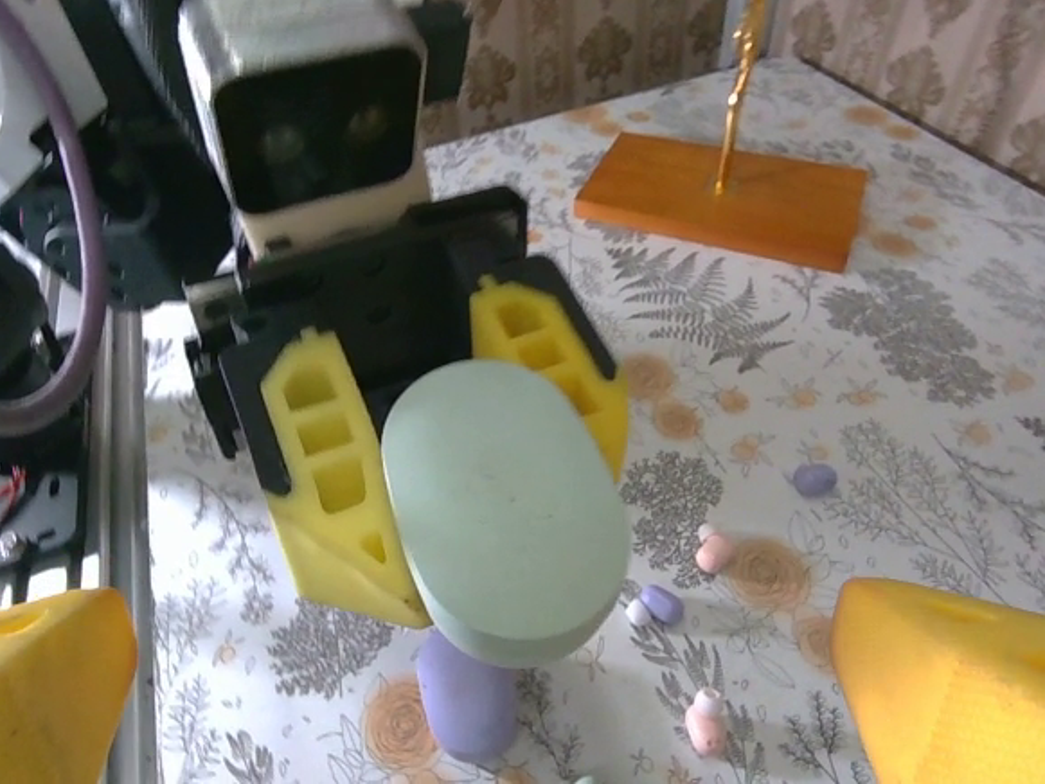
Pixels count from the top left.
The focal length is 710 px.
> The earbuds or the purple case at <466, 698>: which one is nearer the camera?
The purple case
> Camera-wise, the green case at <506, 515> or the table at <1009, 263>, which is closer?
The green case
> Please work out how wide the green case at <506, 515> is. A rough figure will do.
About 4 cm
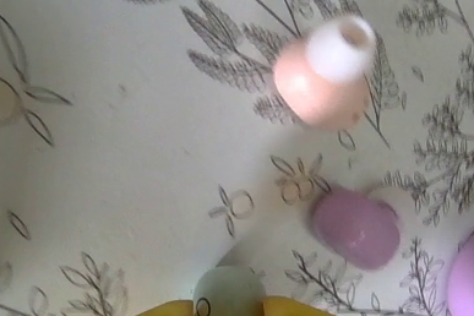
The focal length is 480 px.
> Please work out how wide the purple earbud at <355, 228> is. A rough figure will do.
About 2 cm
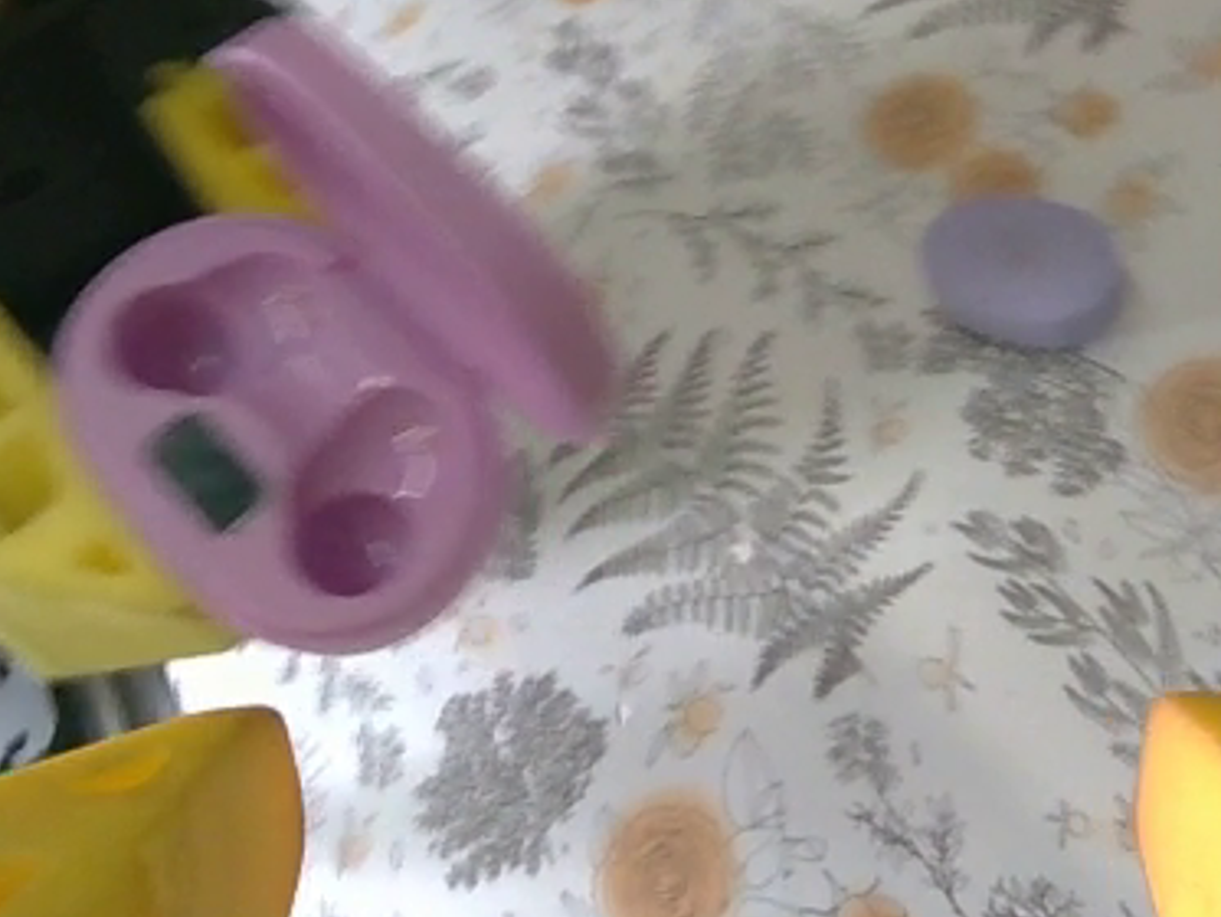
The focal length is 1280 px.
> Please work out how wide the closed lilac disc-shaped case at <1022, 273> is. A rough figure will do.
About 6 cm
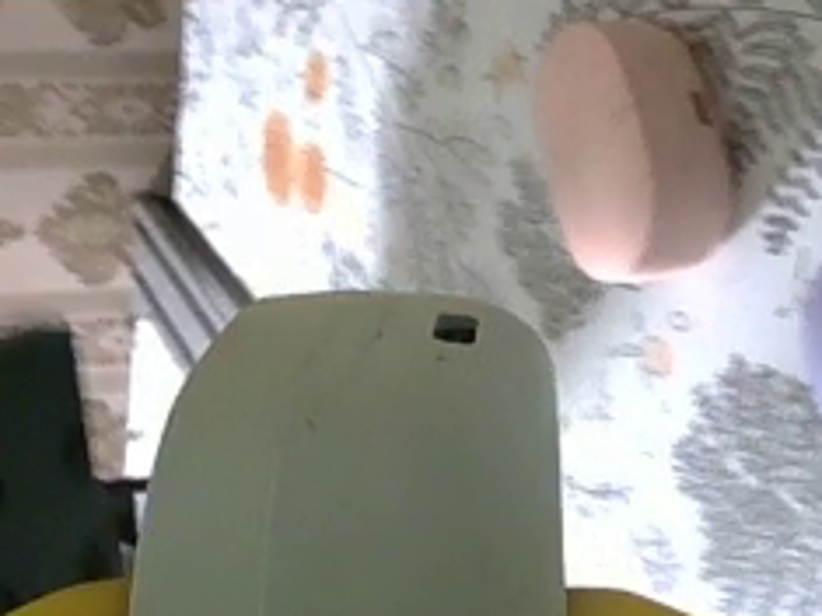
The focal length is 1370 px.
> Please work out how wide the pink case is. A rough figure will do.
About 4 cm
